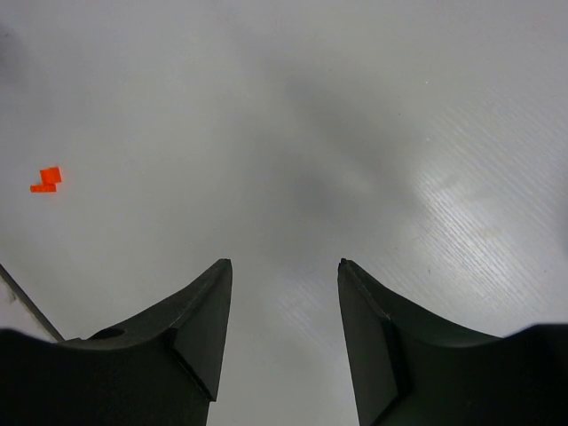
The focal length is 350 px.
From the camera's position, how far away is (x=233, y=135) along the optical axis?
0.994ft

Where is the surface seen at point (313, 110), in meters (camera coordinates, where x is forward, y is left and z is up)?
(0.282, -0.019, 0.086)

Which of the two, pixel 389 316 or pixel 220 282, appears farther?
pixel 220 282

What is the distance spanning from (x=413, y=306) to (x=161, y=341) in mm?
64

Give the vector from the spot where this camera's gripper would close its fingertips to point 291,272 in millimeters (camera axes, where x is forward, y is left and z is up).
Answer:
(157, -4, -27)

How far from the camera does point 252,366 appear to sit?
0.328m

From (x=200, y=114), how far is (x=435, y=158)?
20.1cm

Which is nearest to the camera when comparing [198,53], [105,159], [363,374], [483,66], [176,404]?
[176,404]

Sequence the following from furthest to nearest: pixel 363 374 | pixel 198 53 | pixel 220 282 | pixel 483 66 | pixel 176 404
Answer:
pixel 198 53 > pixel 483 66 > pixel 220 282 > pixel 363 374 > pixel 176 404

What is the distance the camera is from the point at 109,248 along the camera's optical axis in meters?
0.355

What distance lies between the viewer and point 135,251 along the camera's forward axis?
1.136 feet

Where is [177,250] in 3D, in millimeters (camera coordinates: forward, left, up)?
(333, 107, -32)

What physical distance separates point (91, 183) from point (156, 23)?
0.166m

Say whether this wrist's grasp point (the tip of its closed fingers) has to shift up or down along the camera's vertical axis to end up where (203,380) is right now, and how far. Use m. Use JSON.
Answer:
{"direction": "down", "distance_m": 0.025}

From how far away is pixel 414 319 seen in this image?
0.276 feet

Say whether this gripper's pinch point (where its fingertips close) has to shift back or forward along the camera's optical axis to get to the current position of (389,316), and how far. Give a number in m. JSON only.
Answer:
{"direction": "back", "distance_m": 0.063}

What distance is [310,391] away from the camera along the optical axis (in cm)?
31.6

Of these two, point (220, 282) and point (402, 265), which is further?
point (402, 265)

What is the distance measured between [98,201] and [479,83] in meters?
0.355

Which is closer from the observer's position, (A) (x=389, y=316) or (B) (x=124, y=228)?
(A) (x=389, y=316)

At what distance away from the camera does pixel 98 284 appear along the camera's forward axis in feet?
1.197

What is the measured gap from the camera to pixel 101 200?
0.350 metres

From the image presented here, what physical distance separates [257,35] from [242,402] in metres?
0.333

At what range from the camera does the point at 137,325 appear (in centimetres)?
8.1

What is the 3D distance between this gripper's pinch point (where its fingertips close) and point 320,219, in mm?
148

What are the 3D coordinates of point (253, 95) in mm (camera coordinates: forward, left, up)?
(294, 31, 103)

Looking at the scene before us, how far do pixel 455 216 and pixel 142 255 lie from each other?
0.286m
